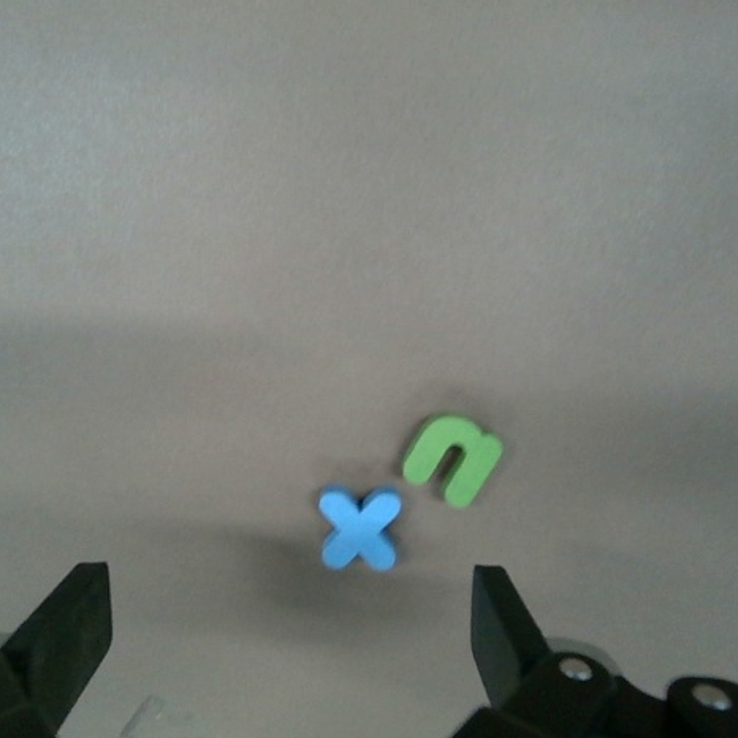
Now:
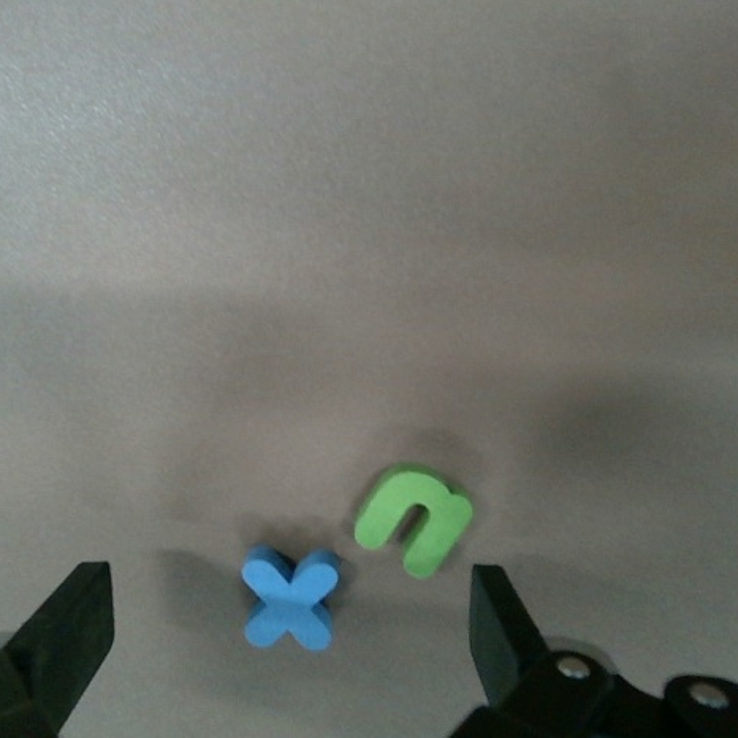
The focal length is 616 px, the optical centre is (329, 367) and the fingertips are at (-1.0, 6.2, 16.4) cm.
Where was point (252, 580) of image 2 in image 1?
[327, 510]
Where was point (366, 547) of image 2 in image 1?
[414, 482]
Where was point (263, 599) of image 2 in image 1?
[337, 527]
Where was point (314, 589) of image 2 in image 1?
[380, 517]
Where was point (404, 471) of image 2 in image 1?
[443, 417]
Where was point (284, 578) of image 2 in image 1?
[354, 508]
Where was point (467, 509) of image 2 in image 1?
[498, 447]
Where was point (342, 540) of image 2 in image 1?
[396, 478]
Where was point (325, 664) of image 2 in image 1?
[389, 584]
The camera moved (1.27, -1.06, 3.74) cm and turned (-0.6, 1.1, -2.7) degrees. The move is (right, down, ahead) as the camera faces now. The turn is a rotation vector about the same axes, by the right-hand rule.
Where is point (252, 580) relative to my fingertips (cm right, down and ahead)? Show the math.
Match in image 1: (327, 510)
Lens distortion: small
Without the rotation = (327, 510) rotated by (0.6, -1.1, 2.7) degrees = (309, 503)
Parallax in y = 503 - 580 = -77 px
Pixels from centre = 503 - 367 = 136 px
Depth = (focal length × move down - pixels from centre × move ahead) / parallax = (616 × (-1.06) - 136 × 3.74) / (-77) = (-652.96 - 508.64) / (-77) = -1161.6 / (-77) = 15.1 cm
Right of the camera = (x - centre x) × depth / focal length = (252 - 329) × 15.1 / 616 = -1.9 cm
Down from the camera = (y - centre y) × depth / focal length = (580 - 367) × 15.1 / 616 = 5.2 cm
Offset = (right, down, depth) - fingertips = (-1.9, 5.2, 15.1) - (-1.0, 6.2, 16.4) = (-0.9, -1.0, -1.3) cm
Between the fingers? maybe
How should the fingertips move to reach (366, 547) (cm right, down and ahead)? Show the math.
Match in image 1: (414, 482)
Lens distortion: small
Without the rotation = (414, 482) rotated by (0.6, -1.1, 2.7) degrees = (397, 479)
Parallax in y = 479 - 547 = -68 px
Pixels from centre = 479 - 367 = 112 px
Depth = (focal length × move down - pixels from centre × move ahead) / parallax = (616 × (-1.06) - 112 × 3.74) / (-68) = (-652.96 - 418.88) / (-68) = -1071.84 / (-68) = 15.8 cm
Right of the camera = (x - centre x) × depth / focal length = (366 - 329) × 15.8 / 616 = 0.9 cm
Down from the camera = (y - centre y) × depth / focal length = (547 - 367) × 15.8 / 616 = 4.6 cm
Offset = (right, down, depth) - fingertips = (0.9, 4.6, 15.8) - (-1.0, 6.2, 16.4) = (1.9, -1.6, -0.6) cm
Between the fingers? maybe
